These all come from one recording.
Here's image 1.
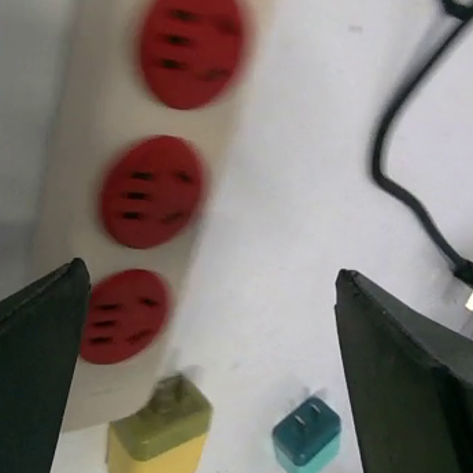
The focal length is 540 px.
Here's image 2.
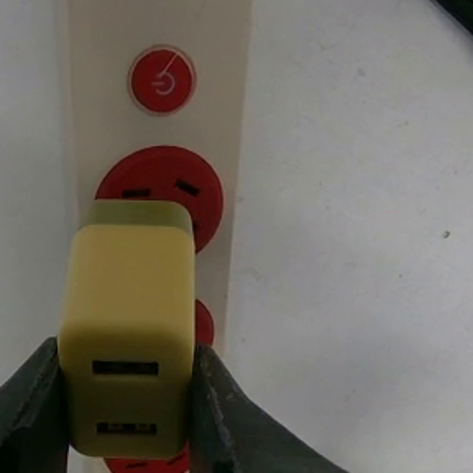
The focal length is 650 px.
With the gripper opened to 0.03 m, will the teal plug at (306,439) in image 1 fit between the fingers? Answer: no
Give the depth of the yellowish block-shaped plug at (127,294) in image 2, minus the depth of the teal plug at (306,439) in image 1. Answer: -0.210 m
